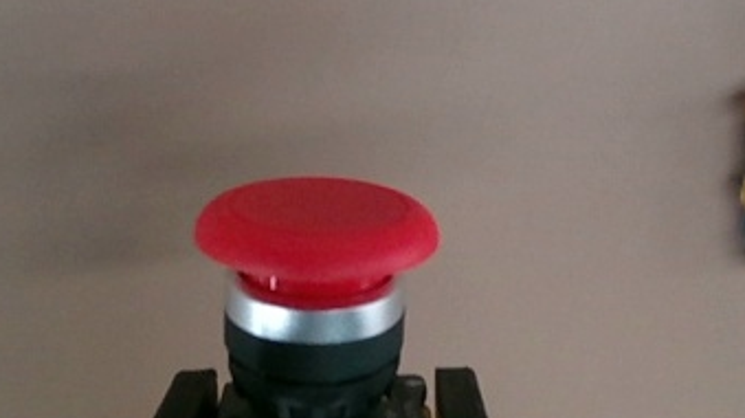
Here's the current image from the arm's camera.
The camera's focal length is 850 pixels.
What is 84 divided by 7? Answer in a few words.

It is twelve.

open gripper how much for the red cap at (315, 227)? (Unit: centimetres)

3.9cm

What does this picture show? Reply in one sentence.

A red mushroom-shaped push button with a silver collar and a black base stands in front of a plain greyish-beige surface, with dark gripper-like parts at the bottom edge.

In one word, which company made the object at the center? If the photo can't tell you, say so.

Unknown

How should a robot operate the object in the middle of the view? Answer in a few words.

Press straight down on its top.

